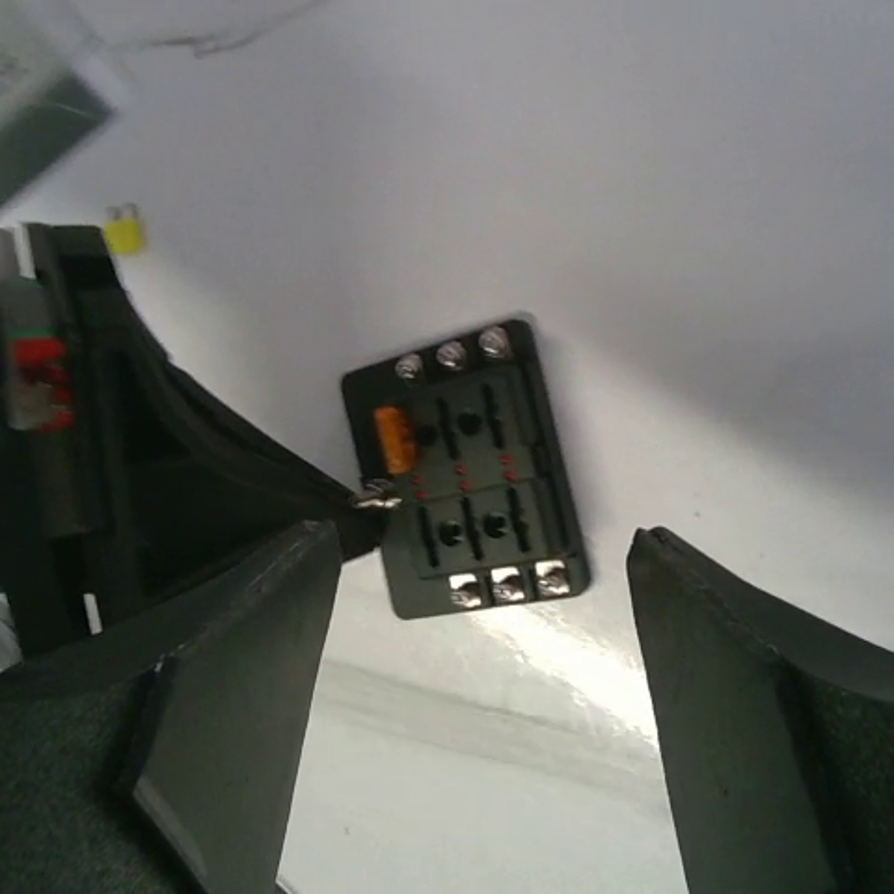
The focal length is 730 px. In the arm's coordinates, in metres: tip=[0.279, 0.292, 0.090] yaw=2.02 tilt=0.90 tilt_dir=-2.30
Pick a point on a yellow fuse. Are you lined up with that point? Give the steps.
Yellow fuse: pixel (125, 228)
Where the gripper would land if lowered straight down: (591, 496)
Offset right in the picture ≈ -0.191 m
Offset up in the picture ≈ 0.098 m
Picture right, in the arm's axes = (cos(yaw), sin(yaw)) = (cos(2.02), sin(2.02)) = (-0.434, 0.901)
Picture up, in the arm's axes = (-sin(yaw), cos(yaw)) = (-0.901, -0.434)
Move = offset right · picture right + offset up · picture up = -0.191 · (-0.434, 0.901) + 0.098 · (-0.901, -0.434) = (-0.005, -0.215) m
New position = tip + move = (0.279, 0.292) + (-0.005, -0.215) = (0.274, 0.077) m
Length of the move = √((-0.005)² + (-0.215)²) = 0.215 m
Lined up (within 0.02 m)? 0.215 ≥ 0.02, so no
